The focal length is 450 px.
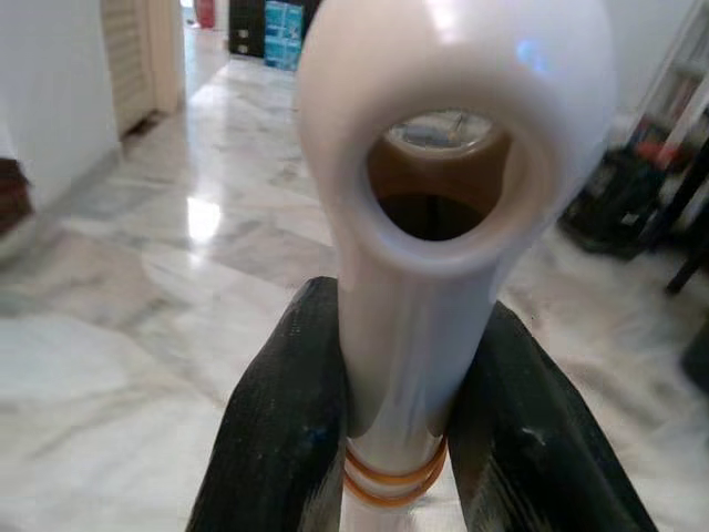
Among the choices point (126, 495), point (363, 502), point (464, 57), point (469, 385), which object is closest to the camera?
point (464, 57)

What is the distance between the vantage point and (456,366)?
65 millimetres

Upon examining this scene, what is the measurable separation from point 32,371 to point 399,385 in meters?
1.10

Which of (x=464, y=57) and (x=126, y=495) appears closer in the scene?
(x=464, y=57)

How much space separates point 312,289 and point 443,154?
37mm

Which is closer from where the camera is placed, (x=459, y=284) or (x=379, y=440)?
(x=459, y=284)

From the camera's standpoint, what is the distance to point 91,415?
0.87m

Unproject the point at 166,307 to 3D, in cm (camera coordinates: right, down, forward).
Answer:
(-48.2, 10.4, 112.4)

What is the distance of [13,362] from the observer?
0.93 meters

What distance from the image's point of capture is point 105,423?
2.832 feet

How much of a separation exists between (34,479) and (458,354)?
3.275ft

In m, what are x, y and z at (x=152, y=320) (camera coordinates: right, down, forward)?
(-0.498, 0.132, 1.079)

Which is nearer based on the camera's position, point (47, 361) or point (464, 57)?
point (464, 57)

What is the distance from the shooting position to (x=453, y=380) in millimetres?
67

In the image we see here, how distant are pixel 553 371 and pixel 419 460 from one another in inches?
1.18

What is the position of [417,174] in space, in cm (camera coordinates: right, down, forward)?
(0.8, -1.3, 6.2)

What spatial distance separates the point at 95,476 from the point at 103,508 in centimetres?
5.9

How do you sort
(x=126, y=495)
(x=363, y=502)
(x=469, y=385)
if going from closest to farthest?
(x=469, y=385) → (x=363, y=502) → (x=126, y=495)

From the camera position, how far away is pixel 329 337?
0.07 m

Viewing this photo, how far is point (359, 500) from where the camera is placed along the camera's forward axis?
0.10 meters

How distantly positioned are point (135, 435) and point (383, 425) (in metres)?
0.94

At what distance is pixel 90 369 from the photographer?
94.0 centimetres

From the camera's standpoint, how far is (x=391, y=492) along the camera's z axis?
0.300 feet
